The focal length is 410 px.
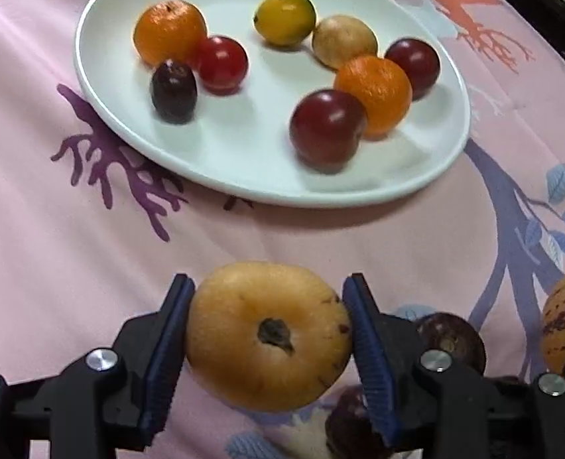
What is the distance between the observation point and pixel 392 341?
91 mm

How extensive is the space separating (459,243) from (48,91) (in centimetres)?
25.4

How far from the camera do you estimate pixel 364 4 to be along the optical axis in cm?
29.8

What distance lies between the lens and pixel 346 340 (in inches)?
4.18

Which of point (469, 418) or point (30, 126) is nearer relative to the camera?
point (469, 418)

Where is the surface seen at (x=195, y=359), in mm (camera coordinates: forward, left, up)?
(102, 23, -35)

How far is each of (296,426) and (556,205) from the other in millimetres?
240

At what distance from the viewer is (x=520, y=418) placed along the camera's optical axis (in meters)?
0.067

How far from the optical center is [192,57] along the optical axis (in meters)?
0.216

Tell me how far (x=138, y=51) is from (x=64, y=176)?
3.48 inches

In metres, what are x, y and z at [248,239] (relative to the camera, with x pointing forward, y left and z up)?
(0.190, 0.016, -0.005)

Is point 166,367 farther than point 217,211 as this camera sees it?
No

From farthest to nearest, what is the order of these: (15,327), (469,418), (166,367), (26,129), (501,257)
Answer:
(501,257) > (26,129) > (15,327) > (166,367) > (469,418)

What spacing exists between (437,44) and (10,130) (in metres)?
0.300

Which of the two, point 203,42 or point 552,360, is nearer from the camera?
point 552,360

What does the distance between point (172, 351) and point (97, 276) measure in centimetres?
9.1

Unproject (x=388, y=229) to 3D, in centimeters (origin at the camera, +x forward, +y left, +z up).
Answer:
(21.4, -5.7, -0.1)

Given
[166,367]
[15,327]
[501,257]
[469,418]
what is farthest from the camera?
[501,257]

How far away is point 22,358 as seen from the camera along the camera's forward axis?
138 mm

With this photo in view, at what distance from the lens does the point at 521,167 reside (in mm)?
264

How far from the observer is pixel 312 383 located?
102mm

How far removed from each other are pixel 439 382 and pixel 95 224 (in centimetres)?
15.9

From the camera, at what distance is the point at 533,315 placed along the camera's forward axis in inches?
8.15
